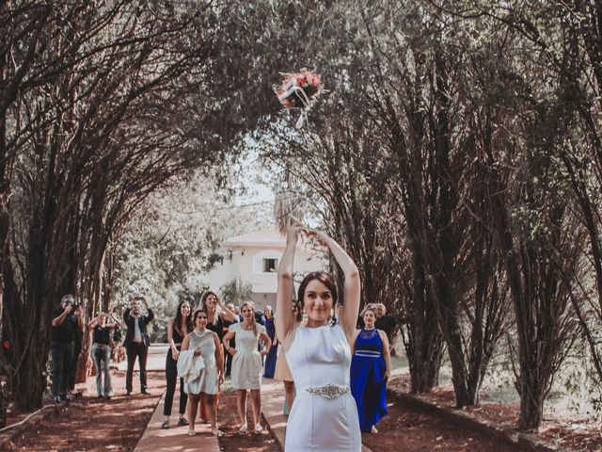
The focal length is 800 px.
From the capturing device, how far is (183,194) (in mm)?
24969

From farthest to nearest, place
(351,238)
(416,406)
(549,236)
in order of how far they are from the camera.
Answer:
(351,238) > (416,406) > (549,236)

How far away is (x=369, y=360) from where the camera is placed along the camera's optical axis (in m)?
10.9

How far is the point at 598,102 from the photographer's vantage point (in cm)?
742

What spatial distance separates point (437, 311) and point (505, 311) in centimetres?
103

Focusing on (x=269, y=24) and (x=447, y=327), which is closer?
(x=269, y=24)

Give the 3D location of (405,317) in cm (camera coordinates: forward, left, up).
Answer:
(1428, -187, -163)

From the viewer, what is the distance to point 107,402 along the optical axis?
14.2m

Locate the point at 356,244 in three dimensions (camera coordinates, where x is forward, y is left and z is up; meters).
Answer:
(16.69, -1.16, -0.38)

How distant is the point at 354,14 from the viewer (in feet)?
33.3

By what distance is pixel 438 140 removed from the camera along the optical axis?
1230 centimetres

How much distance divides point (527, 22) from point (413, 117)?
5328 millimetres

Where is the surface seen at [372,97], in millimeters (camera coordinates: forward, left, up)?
(12578, -1128, 2013)

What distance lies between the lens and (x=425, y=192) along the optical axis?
12891 mm

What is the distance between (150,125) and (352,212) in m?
4.37

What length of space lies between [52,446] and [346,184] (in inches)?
322

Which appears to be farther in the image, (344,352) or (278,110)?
(278,110)

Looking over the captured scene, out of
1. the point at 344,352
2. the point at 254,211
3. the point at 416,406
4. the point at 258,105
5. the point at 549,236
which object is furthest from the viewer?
the point at 254,211

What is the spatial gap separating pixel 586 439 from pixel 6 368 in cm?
749

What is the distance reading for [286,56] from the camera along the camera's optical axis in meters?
10.3

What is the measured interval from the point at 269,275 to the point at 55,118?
37496 mm

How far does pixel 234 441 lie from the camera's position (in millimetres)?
9875

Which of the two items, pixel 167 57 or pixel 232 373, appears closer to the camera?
pixel 232 373
